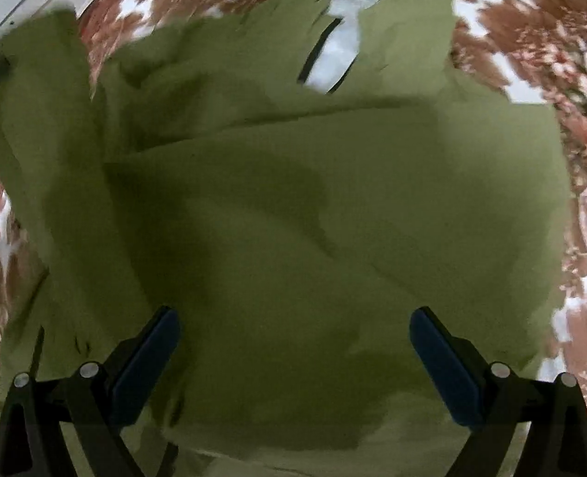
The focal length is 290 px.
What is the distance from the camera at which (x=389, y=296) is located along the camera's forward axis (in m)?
0.172

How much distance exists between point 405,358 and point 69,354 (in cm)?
31.8

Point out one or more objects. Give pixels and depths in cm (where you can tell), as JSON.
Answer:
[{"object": "large olive-green garment", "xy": [297, 210]}, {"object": "dark zipper", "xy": [319, 48], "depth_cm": 25.3}]

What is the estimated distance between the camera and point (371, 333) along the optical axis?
6.61 inches

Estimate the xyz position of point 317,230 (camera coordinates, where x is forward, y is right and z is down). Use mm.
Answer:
(187, 16, -5)

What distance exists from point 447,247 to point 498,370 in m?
0.121

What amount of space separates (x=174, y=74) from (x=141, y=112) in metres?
0.055

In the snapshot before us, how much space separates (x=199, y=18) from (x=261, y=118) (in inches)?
8.83

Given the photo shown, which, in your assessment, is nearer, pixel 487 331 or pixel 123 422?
pixel 123 422

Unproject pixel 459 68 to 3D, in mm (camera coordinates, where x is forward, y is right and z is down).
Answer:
(244, 193, -196)

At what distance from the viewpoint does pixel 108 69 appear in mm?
236

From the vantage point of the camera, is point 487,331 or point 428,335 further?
point 487,331

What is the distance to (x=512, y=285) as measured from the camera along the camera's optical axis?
156mm

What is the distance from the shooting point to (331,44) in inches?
9.93

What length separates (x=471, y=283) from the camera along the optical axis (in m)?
0.163

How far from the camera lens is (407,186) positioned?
0.597ft

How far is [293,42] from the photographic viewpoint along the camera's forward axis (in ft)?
0.833

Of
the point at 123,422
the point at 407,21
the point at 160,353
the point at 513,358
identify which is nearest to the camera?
the point at 123,422
